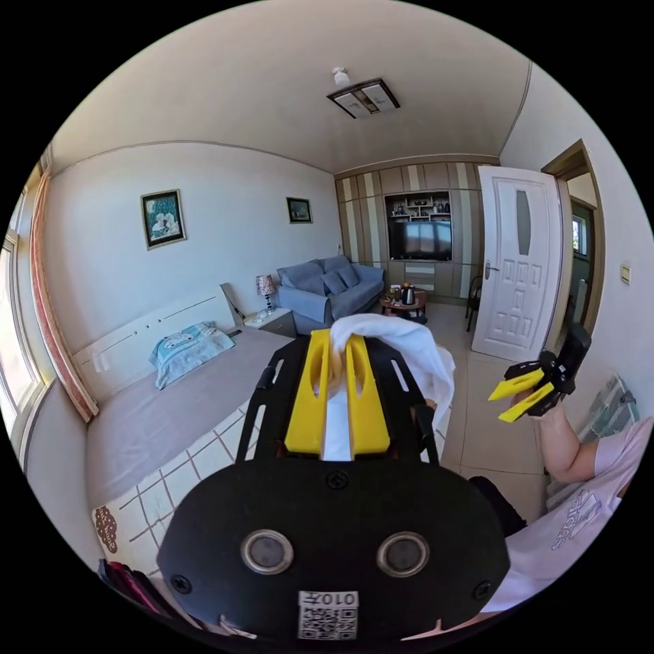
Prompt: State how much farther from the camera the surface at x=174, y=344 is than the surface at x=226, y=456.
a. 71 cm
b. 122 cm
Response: a

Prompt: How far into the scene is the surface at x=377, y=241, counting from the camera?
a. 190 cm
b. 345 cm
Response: b

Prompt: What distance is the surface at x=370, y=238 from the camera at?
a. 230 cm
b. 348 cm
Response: b

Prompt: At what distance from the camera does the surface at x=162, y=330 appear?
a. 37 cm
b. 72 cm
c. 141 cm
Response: c

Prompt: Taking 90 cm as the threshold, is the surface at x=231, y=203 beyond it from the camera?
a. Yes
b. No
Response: a

